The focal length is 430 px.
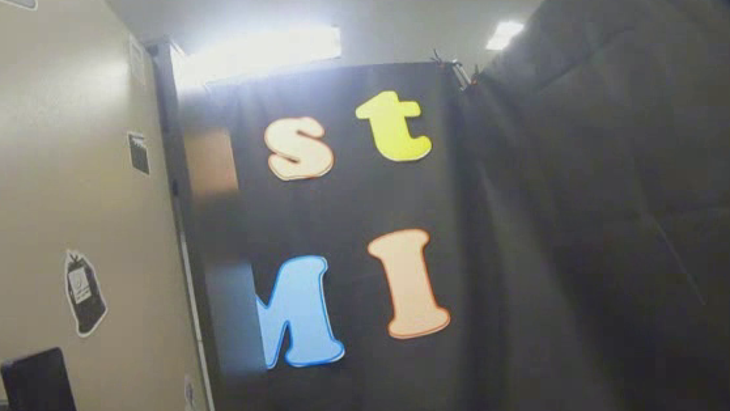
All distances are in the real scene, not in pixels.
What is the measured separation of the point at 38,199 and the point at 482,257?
1079 millimetres

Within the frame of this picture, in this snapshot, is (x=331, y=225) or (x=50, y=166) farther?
(x=331, y=225)

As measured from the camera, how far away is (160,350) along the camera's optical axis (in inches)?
11.14

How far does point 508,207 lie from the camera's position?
1.14 meters

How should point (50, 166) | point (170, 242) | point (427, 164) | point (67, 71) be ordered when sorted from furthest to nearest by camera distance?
point (427, 164), point (170, 242), point (67, 71), point (50, 166)

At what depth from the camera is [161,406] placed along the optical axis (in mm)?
256

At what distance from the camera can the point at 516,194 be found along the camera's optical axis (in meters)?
1.13

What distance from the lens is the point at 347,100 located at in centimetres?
126.6

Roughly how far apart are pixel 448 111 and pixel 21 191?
1.25m

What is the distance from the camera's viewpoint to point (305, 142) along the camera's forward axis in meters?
1.20

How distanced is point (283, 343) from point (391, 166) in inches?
24.35

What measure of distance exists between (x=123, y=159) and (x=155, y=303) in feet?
0.45

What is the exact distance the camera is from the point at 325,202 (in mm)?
1137

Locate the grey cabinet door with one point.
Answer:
[17,266]

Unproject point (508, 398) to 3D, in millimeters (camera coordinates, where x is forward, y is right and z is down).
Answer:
(964, 402, 520)

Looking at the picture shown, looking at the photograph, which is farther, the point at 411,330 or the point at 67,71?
the point at 411,330

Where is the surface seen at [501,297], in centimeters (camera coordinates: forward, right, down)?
(107.2, 36.7, 24.8)

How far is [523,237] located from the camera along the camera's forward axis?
1.09 metres
